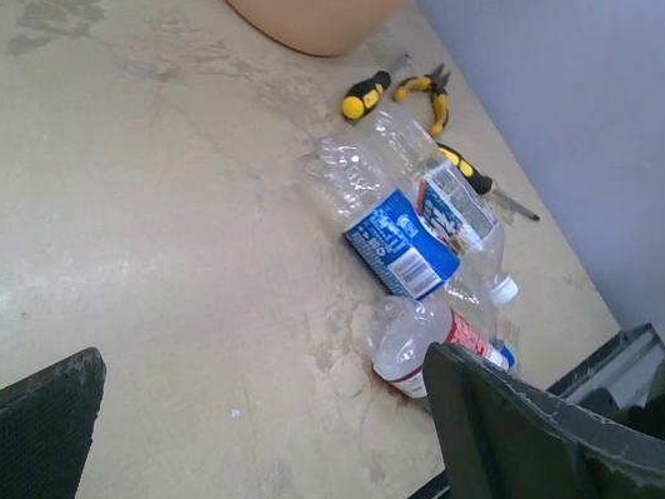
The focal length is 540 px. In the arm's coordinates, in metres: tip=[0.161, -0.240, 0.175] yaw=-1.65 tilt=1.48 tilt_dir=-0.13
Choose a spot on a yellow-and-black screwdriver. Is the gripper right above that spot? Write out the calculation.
Yellow-and-black screwdriver: pixel (361, 99)
Where the gripper would land: (110, 483)
Gap right in the image ≈ 0.148 m
Gap up in the image ≈ 0.354 m
Image right, in the arm's axes = (cos(yaw), sin(yaw)) = (cos(-1.65), sin(-1.65)) = (-0.079, -0.997)
Image up, in the arm's axes = (-sin(yaw), cos(yaw)) = (0.997, -0.079)
Move = gap right × image right + gap up × image up = 0.148 × (-0.079, -0.997) + 0.354 × (0.997, -0.079) = (0.341, -0.176) m
Target = tip + move = (0.161, -0.240) + (0.341, -0.176) = (0.502, -0.416) m
Length of the move = √(0.341² + (-0.176)²) = 0.384 m
Lined up (within 0.02 m)? 0.384 ≥ 0.02, so no
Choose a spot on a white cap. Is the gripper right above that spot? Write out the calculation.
White cap: pixel (501, 293)
Where the gripper would land: (110, 483)
Gap right in the image ≈ 0.277 m
Gap up in the image ≈ 0.178 m
Image right, in the arm's axes = (cos(yaw), sin(yaw)) = (cos(-1.65), sin(-1.65)) = (-0.079, -0.997)
Image up, in the arm's axes = (-sin(yaw), cos(yaw)) = (0.997, -0.079)
Move = gap right × image right + gap up × image up = 0.277 × (-0.079, -0.997) + 0.178 × (0.997, -0.079) = (0.156, -0.290) m
Target = tip + move = (0.161, -0.240) + (0.156, -0.290) = (0.317, -0.530) m
Length of the move = √(0.156² + (-0.290)²) = 0.329 m
Lined up (within 0.02 m)? 0.329 ≥ 0.02, so no
